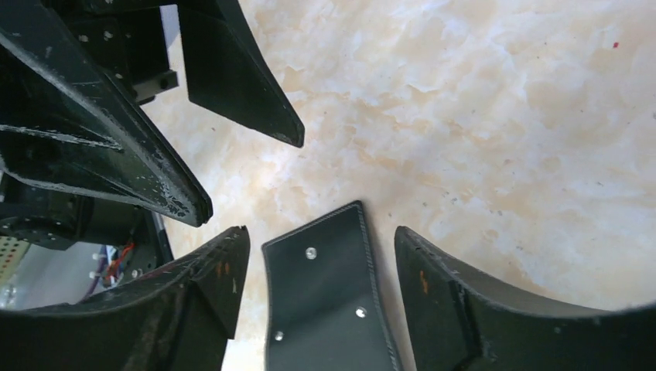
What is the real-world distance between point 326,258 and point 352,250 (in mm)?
23

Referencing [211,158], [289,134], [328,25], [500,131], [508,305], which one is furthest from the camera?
[211,158]

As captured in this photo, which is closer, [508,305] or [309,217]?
[508,305]

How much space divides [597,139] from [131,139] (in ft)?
0.721

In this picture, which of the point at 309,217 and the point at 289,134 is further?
the point at 309,217

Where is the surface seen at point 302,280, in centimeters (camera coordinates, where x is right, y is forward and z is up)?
(-2.0, 25.8, -7.1)

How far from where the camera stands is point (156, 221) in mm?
432

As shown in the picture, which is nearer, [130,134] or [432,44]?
[130,134]

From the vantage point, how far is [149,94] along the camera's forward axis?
179 mm

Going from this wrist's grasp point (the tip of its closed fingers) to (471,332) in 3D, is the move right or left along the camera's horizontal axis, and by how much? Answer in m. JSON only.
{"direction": "right", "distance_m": 0.034}

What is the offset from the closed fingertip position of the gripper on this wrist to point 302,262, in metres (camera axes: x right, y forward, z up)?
(-0.017, 0.116, -0.039)

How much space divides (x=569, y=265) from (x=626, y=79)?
0.342ft

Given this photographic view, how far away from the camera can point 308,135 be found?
30.8 centimetres

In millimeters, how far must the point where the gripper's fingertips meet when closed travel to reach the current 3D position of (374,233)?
101

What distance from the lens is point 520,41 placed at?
0.706ft

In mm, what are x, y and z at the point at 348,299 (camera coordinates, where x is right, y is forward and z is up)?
(14, 229, -77)

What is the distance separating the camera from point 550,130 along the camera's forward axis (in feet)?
0.629

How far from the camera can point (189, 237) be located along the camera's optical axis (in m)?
0.382

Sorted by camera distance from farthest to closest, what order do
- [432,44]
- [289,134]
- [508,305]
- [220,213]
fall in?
[220,213] > [432,44] > [289,134] > [508,305]

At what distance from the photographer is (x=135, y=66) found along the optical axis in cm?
17.1

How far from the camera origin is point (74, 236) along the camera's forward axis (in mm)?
376

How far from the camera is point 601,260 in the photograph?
16.4 cm

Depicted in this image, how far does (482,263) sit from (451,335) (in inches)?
5.09

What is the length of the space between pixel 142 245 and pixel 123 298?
0.398 meters

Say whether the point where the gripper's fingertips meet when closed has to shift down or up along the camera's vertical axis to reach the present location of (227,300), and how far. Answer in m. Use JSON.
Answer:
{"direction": "down", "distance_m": 0.019}

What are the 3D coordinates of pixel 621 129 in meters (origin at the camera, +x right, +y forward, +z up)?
(0.153, 0.172, 0.030)

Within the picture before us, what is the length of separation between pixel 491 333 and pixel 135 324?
6.5 centimetres
